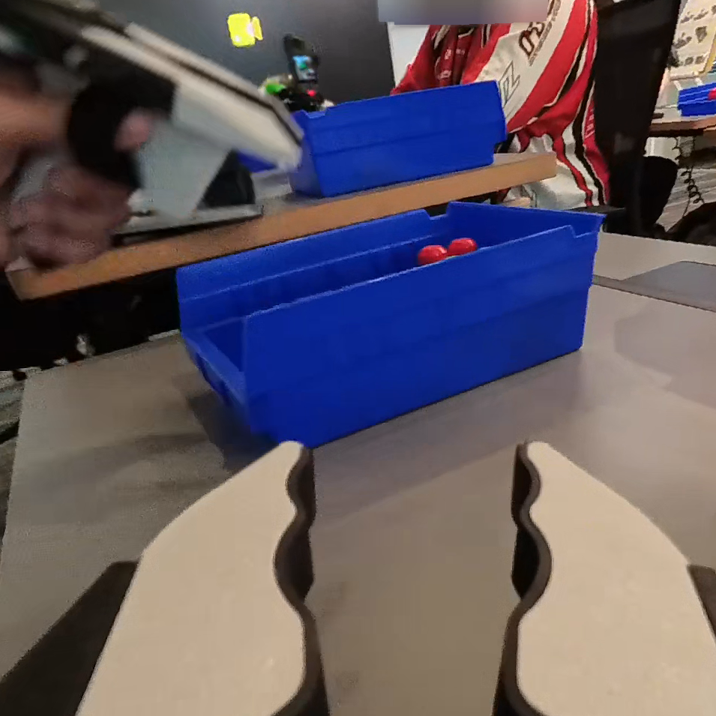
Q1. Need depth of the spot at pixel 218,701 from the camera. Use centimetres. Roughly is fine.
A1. about 7 centimetres

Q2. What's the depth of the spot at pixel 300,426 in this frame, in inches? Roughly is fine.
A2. about 16 inches

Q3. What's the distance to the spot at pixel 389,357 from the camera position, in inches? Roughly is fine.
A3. about 17 inches

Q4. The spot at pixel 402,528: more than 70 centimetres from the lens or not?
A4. no

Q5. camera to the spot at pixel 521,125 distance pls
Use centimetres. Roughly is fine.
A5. about 121 centimetres

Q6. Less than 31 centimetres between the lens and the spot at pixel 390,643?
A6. yes

